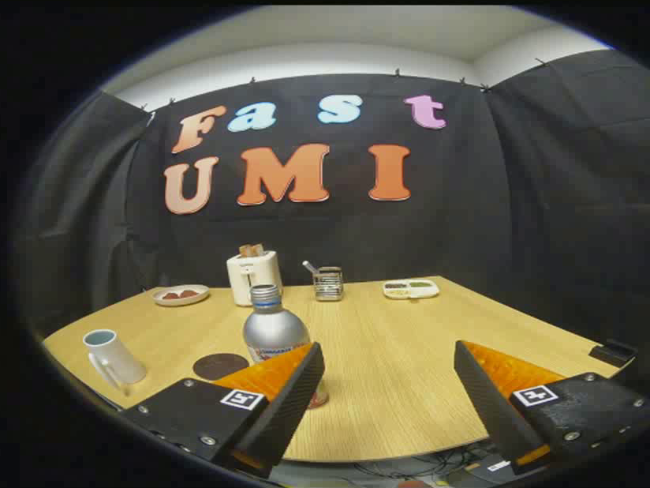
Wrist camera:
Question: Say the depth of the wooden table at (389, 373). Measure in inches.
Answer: 10.2 inches

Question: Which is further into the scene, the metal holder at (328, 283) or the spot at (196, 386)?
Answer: the metal holder at (328, 283)

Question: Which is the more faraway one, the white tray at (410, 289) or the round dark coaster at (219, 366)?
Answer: the white tray

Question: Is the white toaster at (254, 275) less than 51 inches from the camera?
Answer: yes

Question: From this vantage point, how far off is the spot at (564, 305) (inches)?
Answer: 24.8 inches

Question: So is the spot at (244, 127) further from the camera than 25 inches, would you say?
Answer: yes

